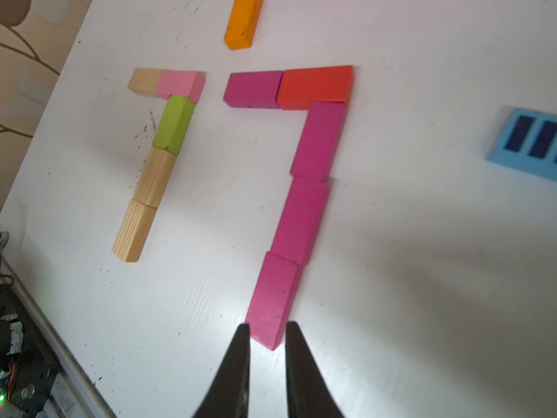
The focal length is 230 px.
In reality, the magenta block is 1.2 inches wide.
